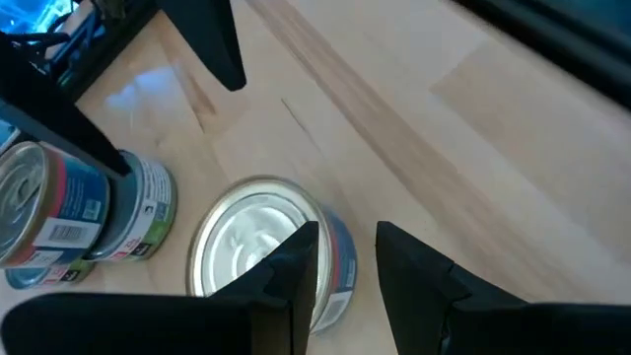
Which way must you shift to be aligned with the green-labelled tin seen at (139, 222): left or right?
Left
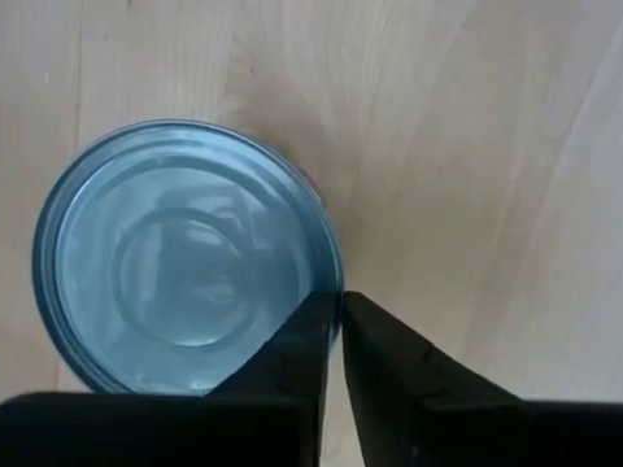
Which way must you shift to be aligned with the can seen at (184, 252): left or right?
Left
